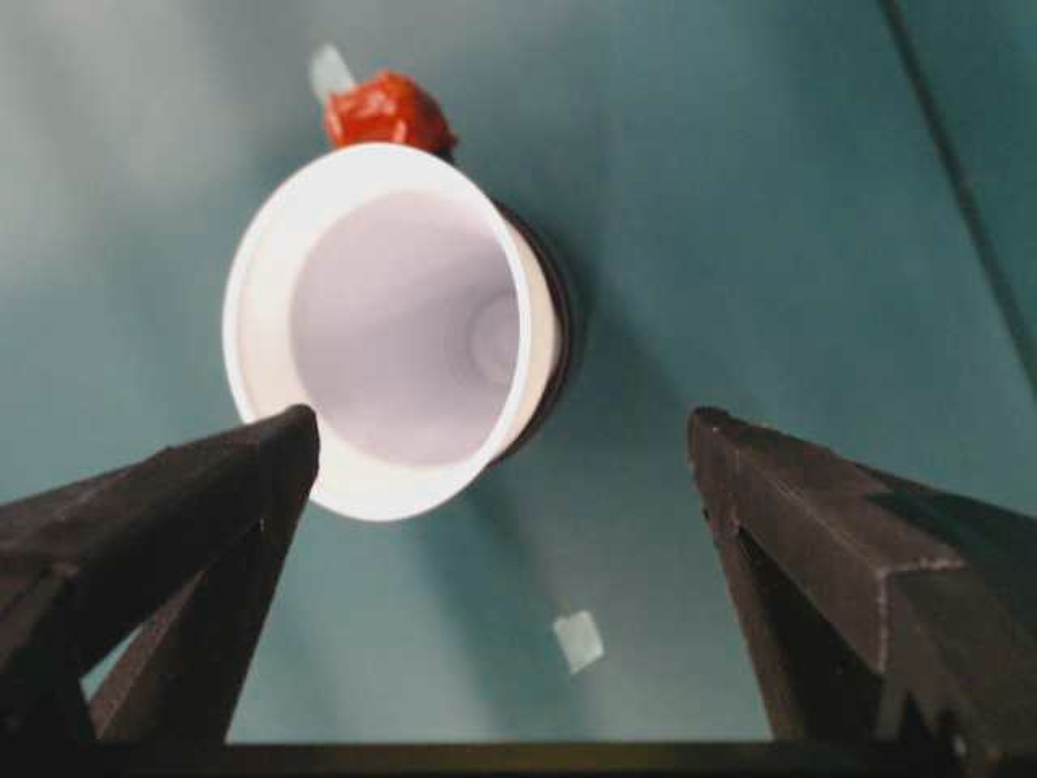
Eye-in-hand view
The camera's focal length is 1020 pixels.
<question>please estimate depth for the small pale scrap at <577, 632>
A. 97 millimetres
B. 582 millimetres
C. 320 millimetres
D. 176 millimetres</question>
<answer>C</answer>
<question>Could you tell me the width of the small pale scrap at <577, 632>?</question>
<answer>13 millimetres</answer>
